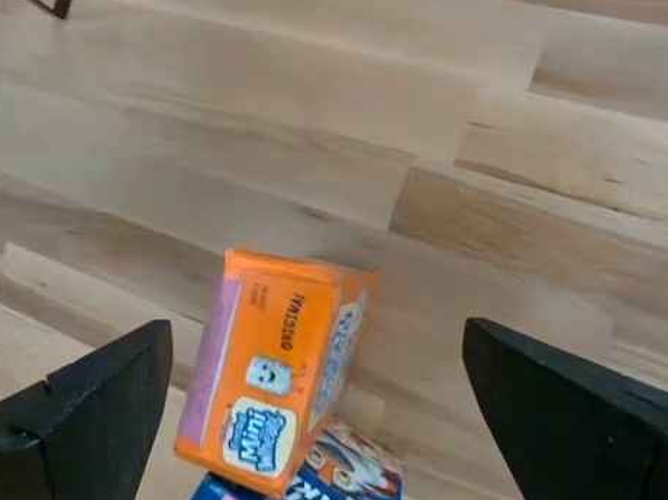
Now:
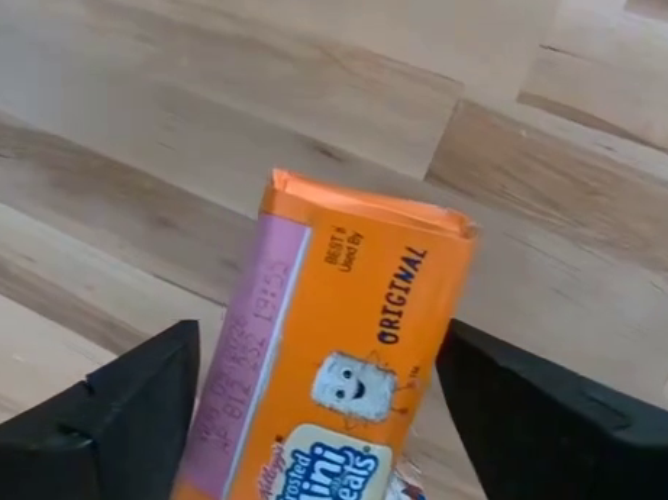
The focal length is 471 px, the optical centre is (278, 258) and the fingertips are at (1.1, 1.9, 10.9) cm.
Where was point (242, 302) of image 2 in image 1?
[209, 328]
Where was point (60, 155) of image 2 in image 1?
[116, 230]
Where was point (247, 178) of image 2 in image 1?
[252, 238]
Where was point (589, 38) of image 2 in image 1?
[504, 114]
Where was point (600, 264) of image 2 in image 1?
[531, 288]
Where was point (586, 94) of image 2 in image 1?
[507, 157]
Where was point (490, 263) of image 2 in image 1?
[443, 291]
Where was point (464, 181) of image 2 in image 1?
[418, 230]
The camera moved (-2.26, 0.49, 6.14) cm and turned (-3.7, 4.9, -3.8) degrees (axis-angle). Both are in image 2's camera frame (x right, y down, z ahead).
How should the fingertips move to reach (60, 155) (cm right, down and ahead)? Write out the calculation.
Same point in image 1: (116, 230)
Lens distortion: small
With the camera's turn undone = (116, 230) rotated by (3.7, -4.9, 3.8) degrees = (72, 185)
Disparity in y = 185 - 155 = 30 px
Pixels from centre = 185 - 258 = -73 px
Depth = (focal length * move down - pixels from centre * move ahead) / disparity = (471 * 0.49 - (-73) * 6.14) / 30 = (230.79 - (-448.22)) / 30 = 679.01 / 30 = 22.6 cm
Right of the camera: about -10.6 cm
Down from the camera: about -5.0 cm
Offset = (right, down, depth) - fingertips = (-10.6, -5.0, 22.6) - (1.1, 1.9, 10.9) = (-11.7, -6.9, 11.7) cm
Between the fingers? no
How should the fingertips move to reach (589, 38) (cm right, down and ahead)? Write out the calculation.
Same point in image 1: (504, 114)
Lens distortion: small
With the camera's turn undone = (504, 114) rotated by (3.7, -4.9, 3.8) degrees = (470, 100)
Disparity in x = 470 - 589 = -119 px
Pixels from centre = 470 - 278 = 192 px
Depth = (focal length * move right - pixels from centre * move ahead) / disparity = (471 * (-2.26) - 192 * 6.14) / (-119) = (-1064.46 - 1178.88) / (-119) = -2243.34 / (-119) = 18.9 cm
Right of the camera: about 12.7 cm
Down from the camera: about -8.9 cm
Offset = (right, down, depth) - fingertips = (12.7, -8.9, 18.9) - (1.1, 1.9, 10.9) = (11.6, -10.8, 8.0) cm
Between the fingers? no
